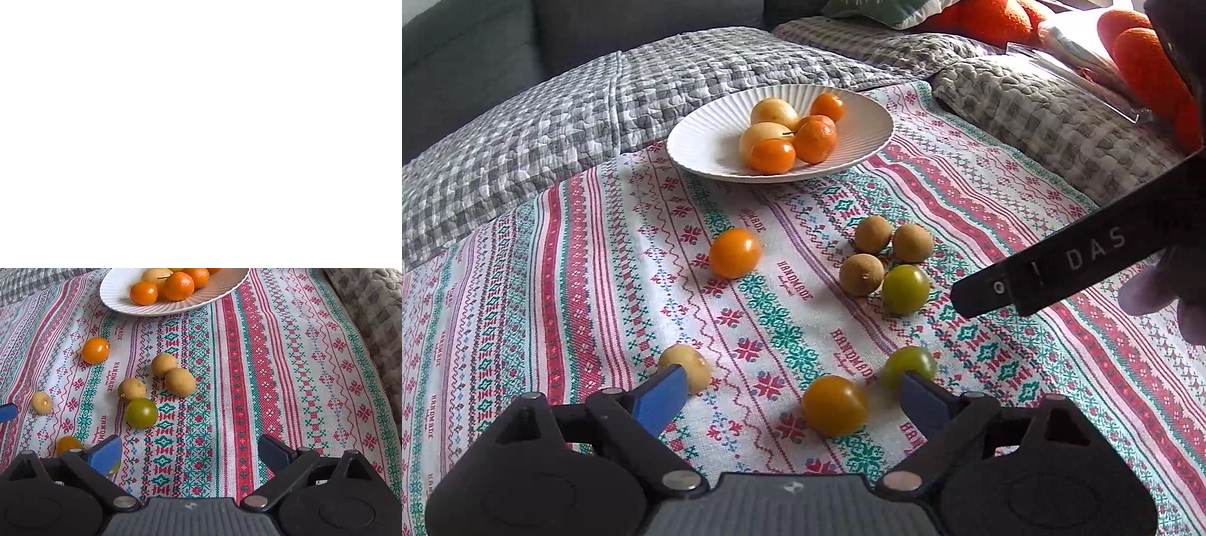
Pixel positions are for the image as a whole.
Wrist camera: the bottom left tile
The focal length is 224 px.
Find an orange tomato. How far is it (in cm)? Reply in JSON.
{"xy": [95, 350], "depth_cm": 24.1}
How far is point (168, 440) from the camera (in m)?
0.190
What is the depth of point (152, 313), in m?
0.221
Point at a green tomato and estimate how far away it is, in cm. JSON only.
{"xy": [141, 413], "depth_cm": 18.6}
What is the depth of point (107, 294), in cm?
26.7
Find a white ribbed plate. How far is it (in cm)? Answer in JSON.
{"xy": [120, 292], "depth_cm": 28.1}
